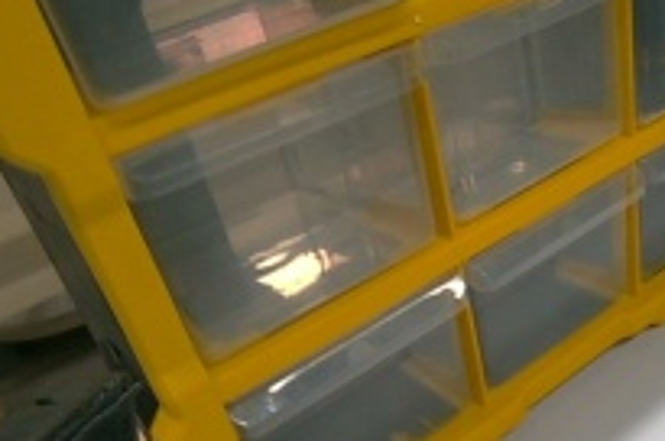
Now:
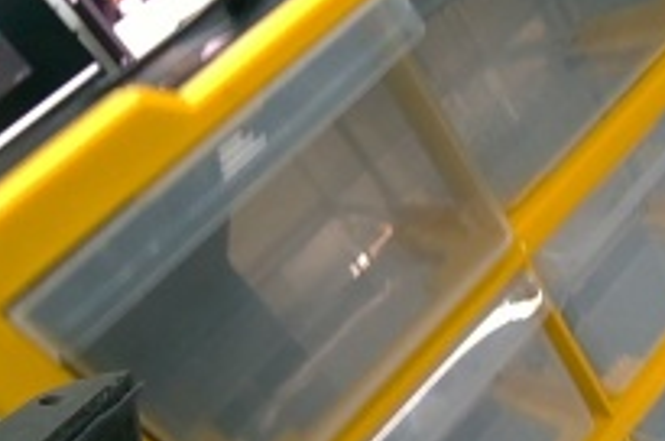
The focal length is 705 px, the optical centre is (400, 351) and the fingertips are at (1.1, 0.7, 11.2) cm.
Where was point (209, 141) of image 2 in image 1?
out of view
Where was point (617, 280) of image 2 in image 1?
[488, 107]
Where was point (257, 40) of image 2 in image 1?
out of view
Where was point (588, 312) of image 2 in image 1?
[456, 126]
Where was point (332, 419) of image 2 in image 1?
[209, 66]
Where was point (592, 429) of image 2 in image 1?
[431, 241]
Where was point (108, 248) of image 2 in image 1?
out of view
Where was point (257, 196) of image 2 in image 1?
out of view
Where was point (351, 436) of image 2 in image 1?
[220, 96]
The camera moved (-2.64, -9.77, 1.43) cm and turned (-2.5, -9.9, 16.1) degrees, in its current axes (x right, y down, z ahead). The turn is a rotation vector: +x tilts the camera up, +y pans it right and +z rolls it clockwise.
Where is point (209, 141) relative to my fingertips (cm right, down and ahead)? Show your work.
Same point in image 1: out of view, so can't triangulate
Estimated depth ≈ 15.8 cm
Right of the camera = (x - centre x) × depth / focal length = (209 - 400) × 15.8 / 705 = -4.3 cm
Down from the camera = (y - centre y) × depth / focal length = (141 - 351) × 15.8 / 705 = -4.7 cm
From the fingertips = (right, down, depth) - fingertips = (-4.3, -4.7, 15.8) - (1.1, 0.7, 11.2) = (-5.4, -5.4, 4.6) cm
Is that point where the fingertips would close? no
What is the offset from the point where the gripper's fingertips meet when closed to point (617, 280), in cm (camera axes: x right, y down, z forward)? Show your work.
Same point in image 1: (488, 107)
Lens distortion: small
Without the rotation = (488, 107) rotated by (2.5, 9.9, -16.1) degrees = (536, 32)
Disparity in y = 32 - 280 = -248 px
Pixels from centre = 32 - 351 = -319 px
Depth = (focal length × move down - pixels from centre × move ahead) / disparity = (705 × (-9.77) - (-319) × 1.43) / (-248) = (-6887.85 - (-456.17)) / (-248) = -6431.68 / (-248) = 25.9 cm
Right of the camera = (x - centre x) × depth / focal length = (617 - 400) × 25.9 / 705 = 8.0 cm
Down from the camera = (y - centre y) × depth / focal length = (280 - 351) × 25.9 / 705 = -2.6 cm
From the fingertips = (right, down, depth) - fingertips = (8.0, -2.6, 25.9) - (1.1, 0.7, 11.2) = (6.9, -3.3, 14.7) cm
Is that point where the fingertips would close? no
